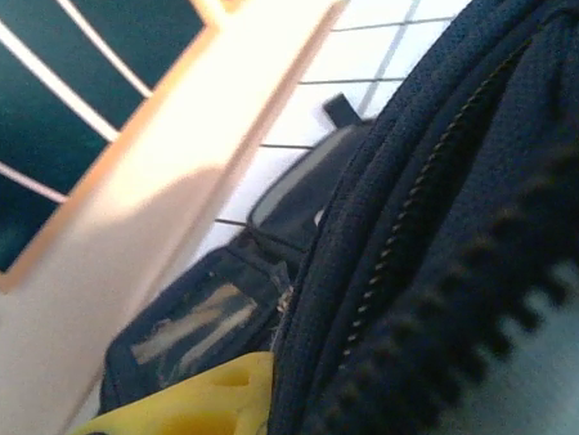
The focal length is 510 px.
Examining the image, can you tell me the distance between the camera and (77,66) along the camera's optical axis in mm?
408

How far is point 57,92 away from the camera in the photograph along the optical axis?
39.7 cm

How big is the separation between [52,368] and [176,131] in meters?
0.238

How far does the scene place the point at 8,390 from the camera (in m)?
0.390

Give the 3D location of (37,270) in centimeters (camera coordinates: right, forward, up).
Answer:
(-19.9, 40.0, -4.2)

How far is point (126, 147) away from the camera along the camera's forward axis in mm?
456

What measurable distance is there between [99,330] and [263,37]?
36.5 cm

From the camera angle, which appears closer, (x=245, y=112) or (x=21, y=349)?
(x=21, y=349)

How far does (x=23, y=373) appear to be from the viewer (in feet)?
1.306

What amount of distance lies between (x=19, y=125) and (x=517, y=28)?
388 millimetres

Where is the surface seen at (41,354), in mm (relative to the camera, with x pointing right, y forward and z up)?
(-199, 409, -110)

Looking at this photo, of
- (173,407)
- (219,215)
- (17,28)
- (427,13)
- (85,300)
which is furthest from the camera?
(427,13)

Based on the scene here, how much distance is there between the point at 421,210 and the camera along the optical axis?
0.071m

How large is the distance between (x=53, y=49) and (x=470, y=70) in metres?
0.396

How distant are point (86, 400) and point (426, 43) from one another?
480 mm

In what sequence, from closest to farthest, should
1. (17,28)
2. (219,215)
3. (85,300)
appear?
(17,28) → (85,300) → (219,215)

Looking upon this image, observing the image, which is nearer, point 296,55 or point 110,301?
point 110,301

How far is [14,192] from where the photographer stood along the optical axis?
0.380 meters

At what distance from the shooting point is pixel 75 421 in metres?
0.434

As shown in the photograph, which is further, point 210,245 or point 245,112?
point 245,112

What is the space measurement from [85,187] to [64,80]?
0.291 ft

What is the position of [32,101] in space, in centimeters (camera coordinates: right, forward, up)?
(-19.7, 38.2, 8.9)

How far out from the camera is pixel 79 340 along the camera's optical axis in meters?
0.433
